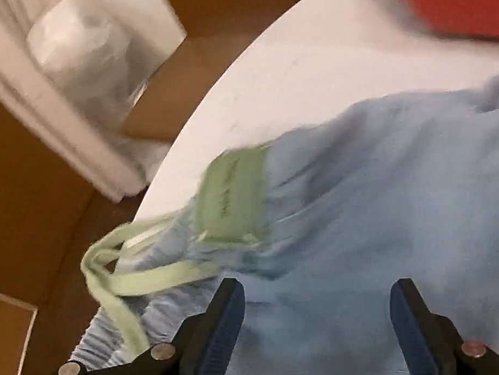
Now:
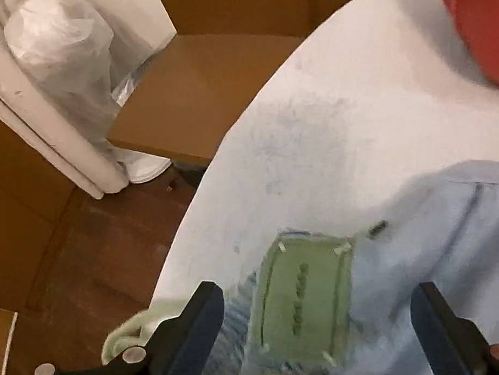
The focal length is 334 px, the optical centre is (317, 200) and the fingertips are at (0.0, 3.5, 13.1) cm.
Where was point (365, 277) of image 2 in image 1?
[283, 165]
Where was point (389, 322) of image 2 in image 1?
[303, 208]
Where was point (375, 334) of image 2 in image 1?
[290, 211]
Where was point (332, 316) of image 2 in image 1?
[253, 199]
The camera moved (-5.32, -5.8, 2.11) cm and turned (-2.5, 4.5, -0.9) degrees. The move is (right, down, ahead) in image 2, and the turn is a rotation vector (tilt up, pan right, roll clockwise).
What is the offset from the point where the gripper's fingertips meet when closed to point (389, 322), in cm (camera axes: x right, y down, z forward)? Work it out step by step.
In image 1: (303, 208)
Lens distortion: small
With the camera's turn undone = (303, 208) rotated by (2.5, -4.5, 0.9) degrees = (277, 193)
Disparity in y = 193 - 322 = -129 px
Pixels from centre = 193 - 200 = -7 px
Depth = (focal length · move down - pixels from centre · move ahead) / disparity = (334 · (-5.8) - (-7) · 2.11) / (-129) = (-1937.2 - (-14.77)) / (-129) = -1922.43 / (-129) = 14.9 cm
Right of the camera ≈ 3.5 cm
Down from the camera ≈ 5.8 cm
From the fingertips = (right, down, depth) - fingertips = (3.5, 5.8, 14.9) - (0.0, 3.5, 13.1) = (3.5, 2.3, 1.8) cm
Is that point where the fingertips would close? no
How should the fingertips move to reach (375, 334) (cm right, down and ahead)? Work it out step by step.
In image 1: (290, 211)
Lens distortion: large, but it has little effect on this depth
With the camera's turn undone = (290, 211) rotated by (2.5, -4.5, 0.9) degrees = (263, 196)
Disparity in y = 196 - 334 = -138 px
Pixels from centre = 196 - 200 = -4 px
Depth = (focal length · move down - pixels from centre · move ahead) / disparity = (334 · (-5.8) - (-4) · 2.11) / (-138) = (-1937.2 - (-8.44)) / (-138) = -1928.76 / (-138) = 14.0 cm
Right of the camera ≈ 2.6 cm
Down from the camera ≈ 6.0 cm
From the fingertips = (right, down, depth) - fingertips = (2.6, 6.0, 14.0) - (0.0, 3.5, 13.1) = (2.6, 2.5, 0.9) cm
Is that point where the fingertips would close? no
